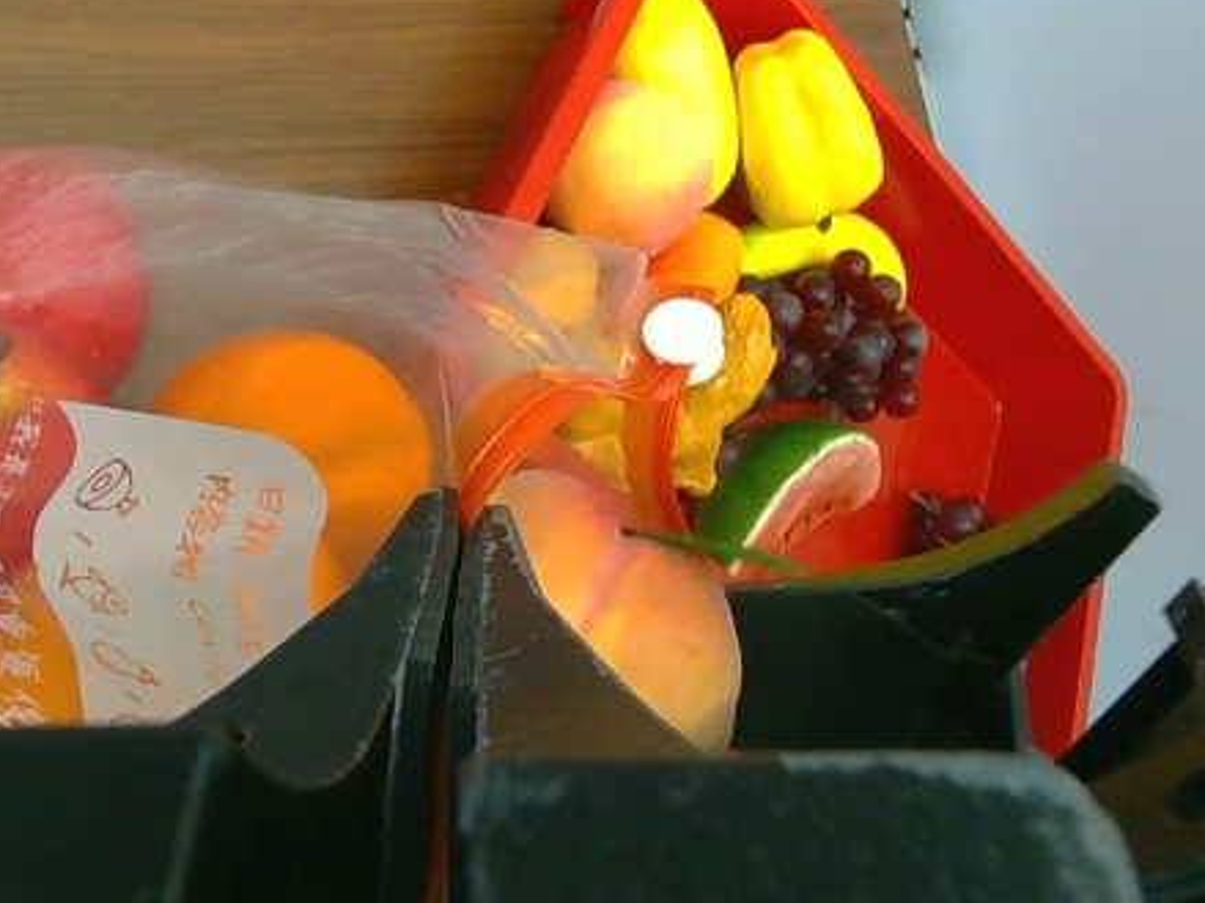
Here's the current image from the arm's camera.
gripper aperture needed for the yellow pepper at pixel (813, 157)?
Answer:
About 6.2 cm.
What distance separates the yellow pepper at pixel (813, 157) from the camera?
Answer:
About 50.4 cm.
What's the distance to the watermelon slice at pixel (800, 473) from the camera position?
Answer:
About 50.3 cm.
